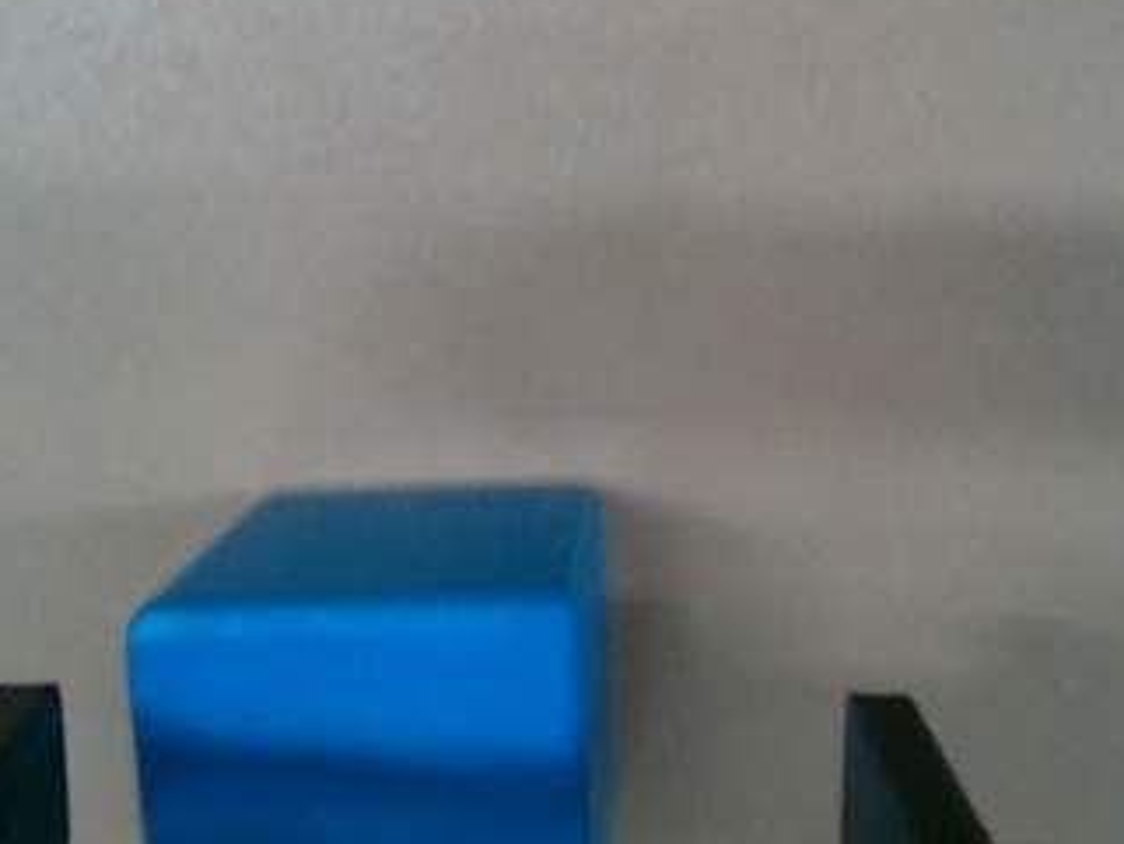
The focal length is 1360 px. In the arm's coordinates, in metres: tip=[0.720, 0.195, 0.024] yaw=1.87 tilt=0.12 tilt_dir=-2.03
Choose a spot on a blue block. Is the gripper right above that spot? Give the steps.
Blue block: pixel (369, 761)
Going straight down, the gripper lands at: (469, 729)
Gap right in the image: about -0.006 m
Gap up in the image: about 0.006 m (measured parallel to the ground, though from here the point appears below the landing spot)
Image right, in the arm's axes = (cos(yaw), sin(yaw)) = (cos(1.87), sin(1.87)) = (-0.295, 0.956)
Image up, in the arm's axes = (-sin(yaw), cos(yaw)) = (-0.956, -0.295)
Move = gap right * image right + gap up * image up = -0.006 * (-0.295, 0.956) + 0.006 * (-0.956, -0.295) = (-0.004, -0.008) m
Goal = tip + move = (0.720, 0.195) + (-0.004, -0.008) = (0.716, 0.187) m
Length of the move = sqrt((-0.004)^2 + (-0.008)^2) = 0.009 m
Lined up (within 0.02 m)? 0.009 < 0.02, so yes
